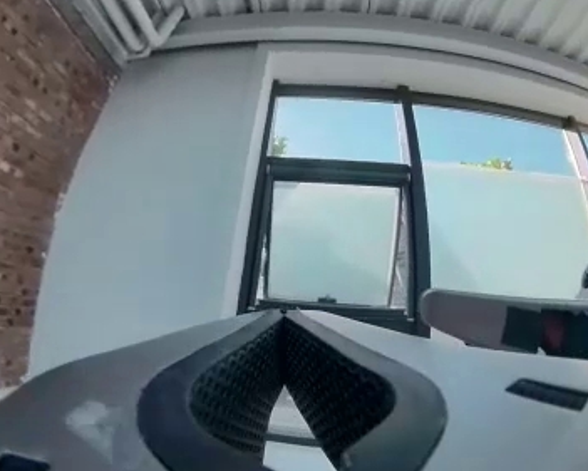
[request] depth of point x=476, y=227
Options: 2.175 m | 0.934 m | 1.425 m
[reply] 1.425 m
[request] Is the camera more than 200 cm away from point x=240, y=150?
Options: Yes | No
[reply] No
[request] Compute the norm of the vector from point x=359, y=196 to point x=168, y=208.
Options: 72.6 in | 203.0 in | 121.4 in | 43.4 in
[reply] 43.4 in
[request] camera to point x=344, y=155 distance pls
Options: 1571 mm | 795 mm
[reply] 1571 mm
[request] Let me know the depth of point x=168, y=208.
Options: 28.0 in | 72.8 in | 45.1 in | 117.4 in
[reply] 45.1 in
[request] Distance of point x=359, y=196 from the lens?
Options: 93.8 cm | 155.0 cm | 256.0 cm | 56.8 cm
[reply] 155.0 cm
